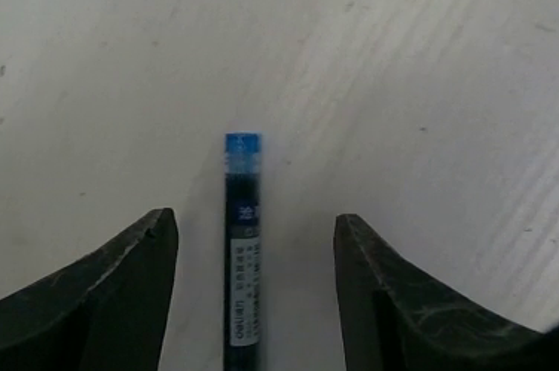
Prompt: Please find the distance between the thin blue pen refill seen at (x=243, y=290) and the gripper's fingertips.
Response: 2.0 centimetres

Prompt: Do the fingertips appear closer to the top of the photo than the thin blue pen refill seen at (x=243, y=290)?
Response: yes

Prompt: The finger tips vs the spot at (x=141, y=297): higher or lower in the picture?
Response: higher

